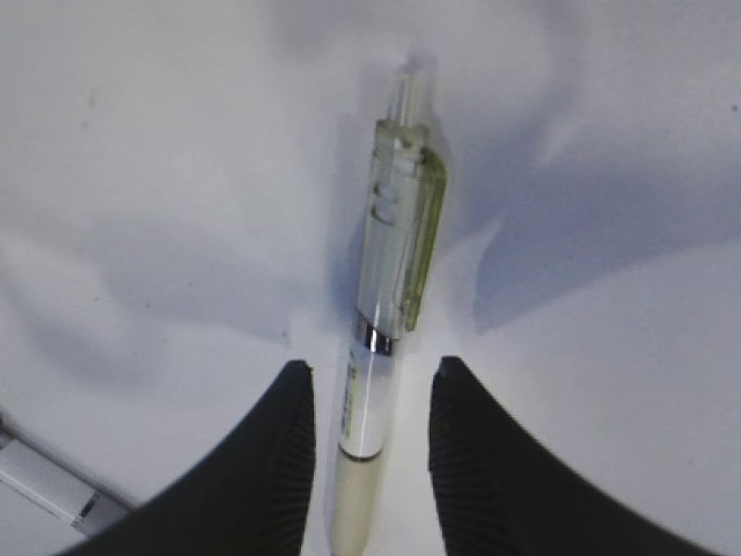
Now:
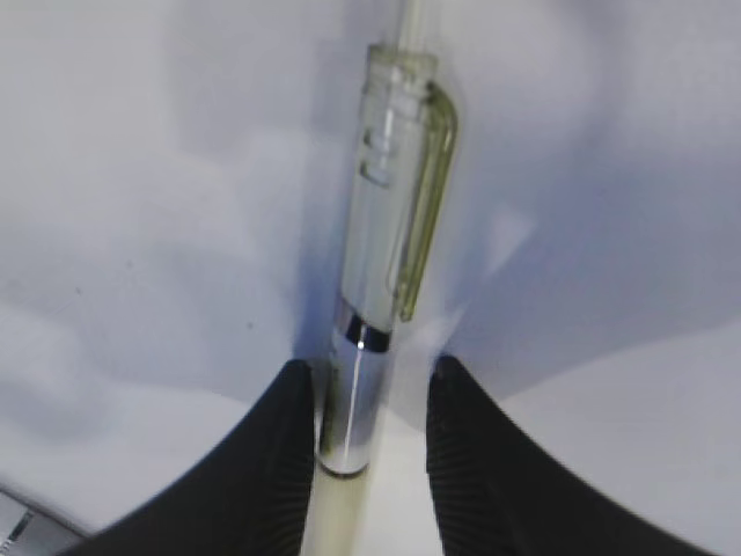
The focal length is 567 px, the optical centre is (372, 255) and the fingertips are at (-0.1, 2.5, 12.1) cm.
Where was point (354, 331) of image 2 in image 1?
[367, 338]
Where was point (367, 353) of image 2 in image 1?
[378, 356]
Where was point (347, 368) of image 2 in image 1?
[363, 368]
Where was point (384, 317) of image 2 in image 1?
[392, 327]
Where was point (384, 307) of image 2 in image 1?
[392, 318]
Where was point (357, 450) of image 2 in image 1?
[372, 432]
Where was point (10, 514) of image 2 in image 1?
[81, 496]
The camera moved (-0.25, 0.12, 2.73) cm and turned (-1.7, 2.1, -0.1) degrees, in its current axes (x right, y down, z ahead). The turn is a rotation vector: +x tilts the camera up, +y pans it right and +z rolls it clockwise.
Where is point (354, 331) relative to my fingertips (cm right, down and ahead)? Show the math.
In image 1: (367, 338)
Lens distortion: small
With the camera's turn undone = (367, 338) rotated by (1.7, -2.1, 0.1) degrees = (346, 321)
Disparity in y = 321 - 331 = -10 px
Pixels from centre = 321 - 255 = 66 px
Depth = (focal length * move down - pixels from centre * move ahead) / disparity = (567 * 0.12 - 66 * 2.73) / (-10) = (68.04 - 180.18) / (-10) = -112.14 / (-10) = 11.2 cm
Right of the camera = (x - centre x) * depth / focal length = (354 - 372) * 11.2 / 567 = -0.4 cm
Down from the camera = (y - centre y) * depth / focal length = (331 - 255) * 11.2 / 567 = 1.5 cm
From the fingertips = (right, down, depth) - fingertips = (-0.4, 1.5, 11.2) - (-0.1, 2.5, 12.1) = (-0.3, -1.0, -0.9) cm
Between the fingers? maybe
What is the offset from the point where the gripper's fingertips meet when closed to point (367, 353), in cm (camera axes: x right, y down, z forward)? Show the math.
In image 1: (378, 356)
Lens distortion: small, but there's too little parallax to triangulate reliably
Depth: about 10.6 cm
Right of the camera = (x - centre x) * depth / focal length = (367 - 372) * 10.6 / 567 = -0.1 cm
Down from the camera = (y - centre y) * depth / focal length = (353 - 255) * 10.6 / 567 = 1.8 cm
From the fingertips = (right, down, depth) - fingertips = (-0.1, 1.8, 10.6) - (-0.1, 2.5, 12.1) = (0.0, -0.7, -1.5) cm
Between the fingers? maybe
